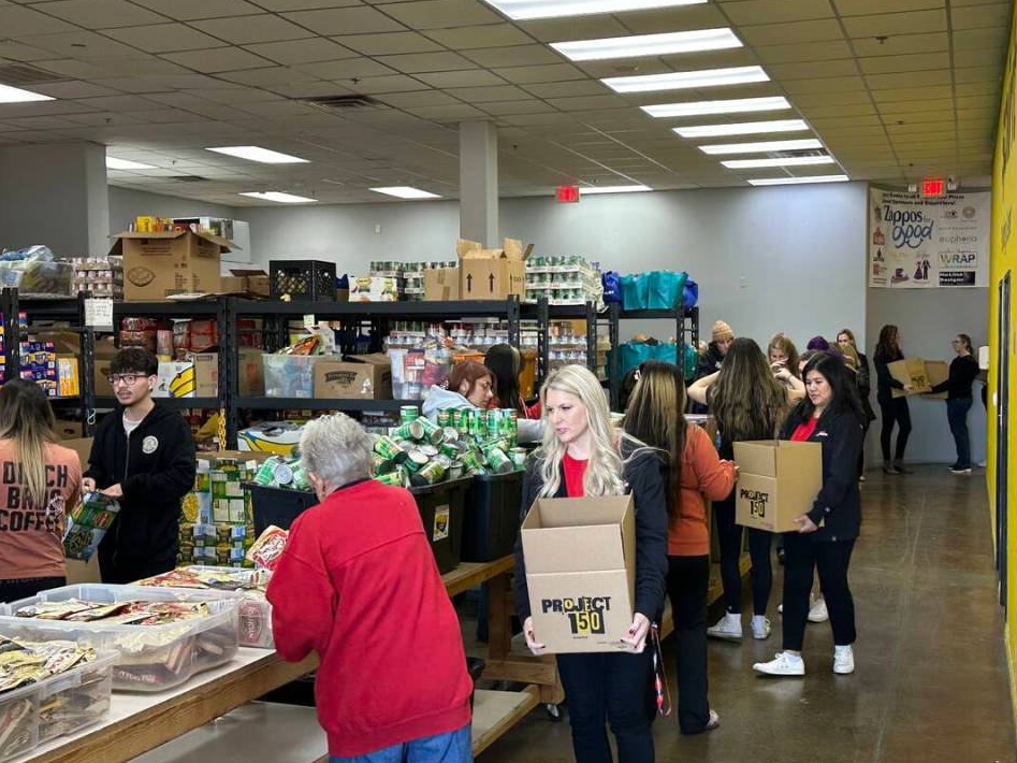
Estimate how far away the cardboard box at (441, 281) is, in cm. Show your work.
Edges: (423, 283), (459, 283)
Actual size ≈ 23.1 cm
Apparent size = 459 - 423 = 36 px
Focal length ≈ 1150 px
Depth = focal length × actual size / apparent size = 1150 × 23.1 / 36 = 737.9 cm
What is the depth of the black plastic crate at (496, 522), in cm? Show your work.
Edges: (494, 474), (489, 561)
Actual size ≈ 32.5 cm
Apparent size = √((494 - 489)² + (561 - 474)²) = 87 px
Depth = focal length × actual size / apparent size = 1150 × 32.5 / 87 = 429.6 cm
